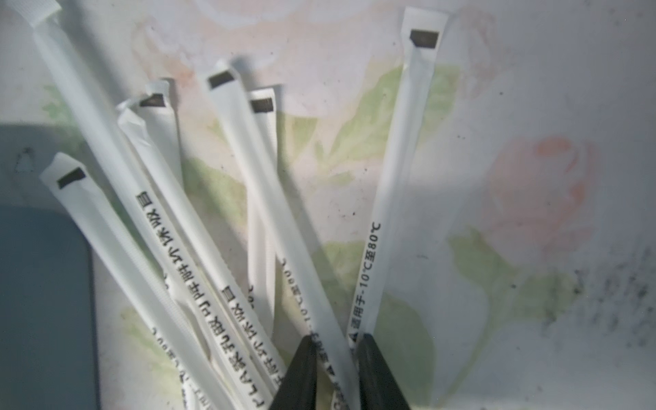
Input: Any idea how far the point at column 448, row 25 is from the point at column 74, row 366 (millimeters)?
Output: About 202 millimeters
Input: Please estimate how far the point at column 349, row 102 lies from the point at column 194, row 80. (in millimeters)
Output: About 66 millimeters
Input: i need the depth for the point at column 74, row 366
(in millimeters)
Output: About 99 millimeters
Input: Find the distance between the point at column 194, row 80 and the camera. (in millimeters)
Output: About 97 millimeters
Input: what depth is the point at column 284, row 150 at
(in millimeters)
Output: About 95 millimeters
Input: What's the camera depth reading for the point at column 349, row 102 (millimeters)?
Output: About 93 millimeters
